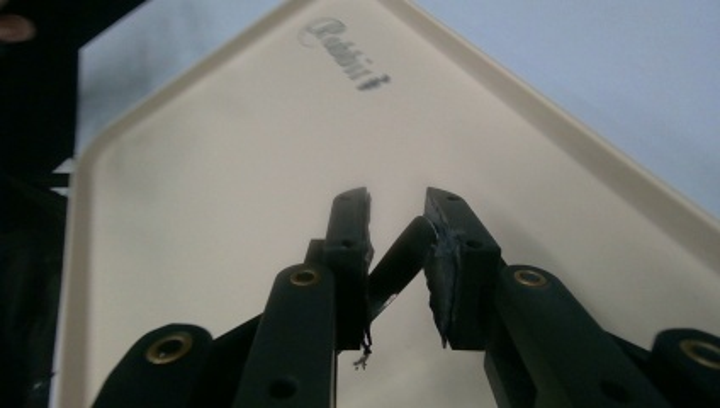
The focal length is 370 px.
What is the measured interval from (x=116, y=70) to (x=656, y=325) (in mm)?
459

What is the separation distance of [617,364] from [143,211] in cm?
25.9

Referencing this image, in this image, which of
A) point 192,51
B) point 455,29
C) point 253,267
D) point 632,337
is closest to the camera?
point 632,337

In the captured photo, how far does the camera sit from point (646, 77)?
16.1cm

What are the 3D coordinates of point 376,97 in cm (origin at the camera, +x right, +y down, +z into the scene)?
(1.0, -6.1, 21.3)

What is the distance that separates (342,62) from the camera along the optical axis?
240 mm

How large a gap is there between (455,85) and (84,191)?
0.890 feet

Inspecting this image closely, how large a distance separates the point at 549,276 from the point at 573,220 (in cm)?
8.2

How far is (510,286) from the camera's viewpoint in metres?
0.07

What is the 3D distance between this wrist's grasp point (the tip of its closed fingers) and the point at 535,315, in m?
0.06

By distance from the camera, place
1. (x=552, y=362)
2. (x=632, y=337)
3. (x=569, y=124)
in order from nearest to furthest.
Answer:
(x=552, y=362) < (x=632, y=337) < (x=569, y=124)

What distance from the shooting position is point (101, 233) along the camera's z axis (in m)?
0.25

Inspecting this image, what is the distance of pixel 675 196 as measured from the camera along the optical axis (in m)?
0.12

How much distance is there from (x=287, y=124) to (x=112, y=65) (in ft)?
0.91

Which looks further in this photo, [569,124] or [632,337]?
[569,124]

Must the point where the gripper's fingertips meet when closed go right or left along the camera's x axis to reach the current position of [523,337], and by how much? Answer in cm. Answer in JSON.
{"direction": "right", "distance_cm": 1.8}

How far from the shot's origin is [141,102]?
0.964 feet

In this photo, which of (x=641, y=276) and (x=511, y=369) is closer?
(x=511, y=369)

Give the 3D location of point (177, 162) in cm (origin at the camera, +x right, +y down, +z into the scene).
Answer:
(-12.5, -2.8, 25.3)

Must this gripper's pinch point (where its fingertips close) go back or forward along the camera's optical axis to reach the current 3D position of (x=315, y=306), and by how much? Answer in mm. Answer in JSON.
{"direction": "back", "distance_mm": 48}

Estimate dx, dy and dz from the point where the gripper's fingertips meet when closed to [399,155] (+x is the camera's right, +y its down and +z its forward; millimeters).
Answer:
(12, -31, 75)

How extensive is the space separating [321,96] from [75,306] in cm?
18.9

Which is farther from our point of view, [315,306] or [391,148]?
[391,148]

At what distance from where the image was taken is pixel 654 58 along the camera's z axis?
0.537ft

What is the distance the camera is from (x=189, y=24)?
1.183 ft

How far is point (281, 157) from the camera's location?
0.22 metres

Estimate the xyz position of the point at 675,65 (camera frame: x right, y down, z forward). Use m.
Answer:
(0.137, -0.060, 0.159)
